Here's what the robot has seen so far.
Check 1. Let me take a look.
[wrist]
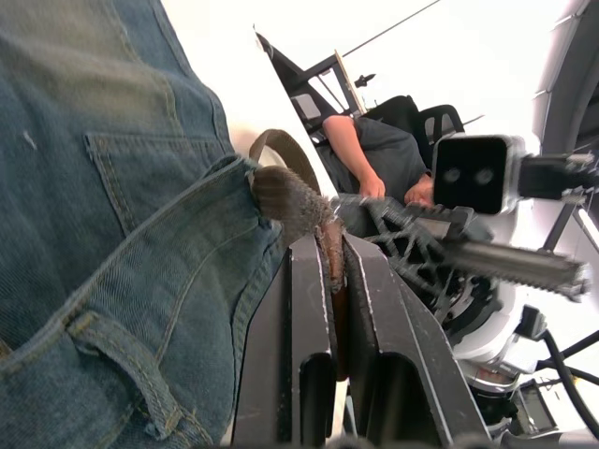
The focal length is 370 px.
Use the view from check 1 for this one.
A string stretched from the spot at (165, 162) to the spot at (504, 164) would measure 0.189 m.
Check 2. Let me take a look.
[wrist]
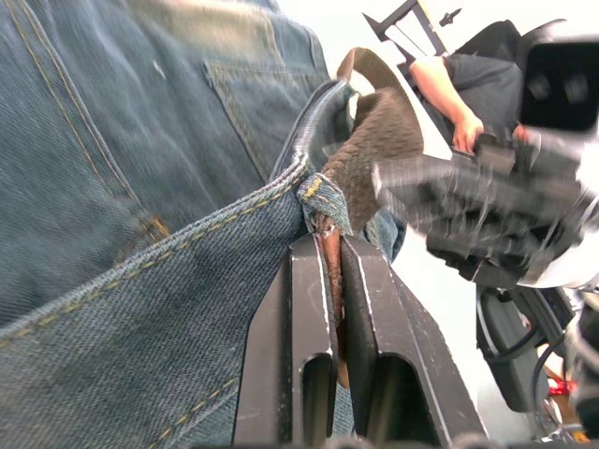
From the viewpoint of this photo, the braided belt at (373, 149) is 0.125 m away.
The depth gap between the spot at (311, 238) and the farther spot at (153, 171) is 0.048 m.
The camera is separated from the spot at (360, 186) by 0.118 m.
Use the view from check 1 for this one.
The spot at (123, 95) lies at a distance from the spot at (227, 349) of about 0.163 m.
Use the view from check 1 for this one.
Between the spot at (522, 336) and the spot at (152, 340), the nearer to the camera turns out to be the spot at (152, 340).
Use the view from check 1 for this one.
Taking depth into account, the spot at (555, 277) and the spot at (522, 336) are 0.092 m apart.
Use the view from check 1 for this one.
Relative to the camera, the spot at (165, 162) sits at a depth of 0.230 m.
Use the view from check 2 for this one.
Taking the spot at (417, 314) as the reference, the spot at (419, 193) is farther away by 0.058 m.
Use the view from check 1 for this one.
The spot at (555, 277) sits 0.129 m from the camera.
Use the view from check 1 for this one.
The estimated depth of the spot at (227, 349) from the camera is 0.203 m.
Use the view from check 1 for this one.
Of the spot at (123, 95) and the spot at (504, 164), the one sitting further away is the spot at (123, 95).
